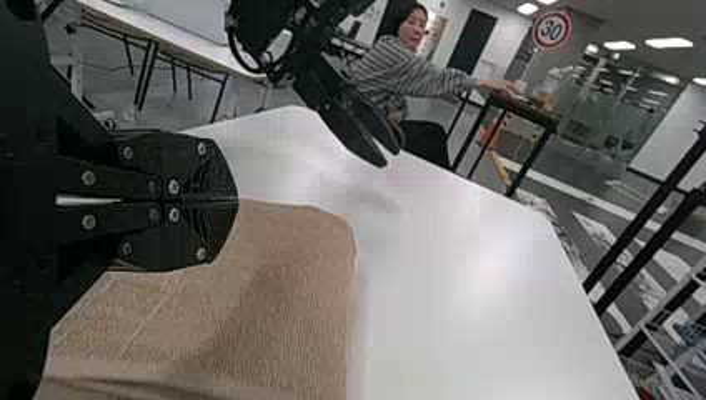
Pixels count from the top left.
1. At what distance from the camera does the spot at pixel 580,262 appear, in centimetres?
284.2cm
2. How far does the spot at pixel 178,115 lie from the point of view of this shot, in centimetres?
262.4cm
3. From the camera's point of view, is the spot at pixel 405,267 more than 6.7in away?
Yes
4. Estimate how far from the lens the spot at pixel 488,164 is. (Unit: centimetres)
473.4cm
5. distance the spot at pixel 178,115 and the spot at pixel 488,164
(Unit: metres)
3.685m
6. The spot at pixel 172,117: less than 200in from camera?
Yes
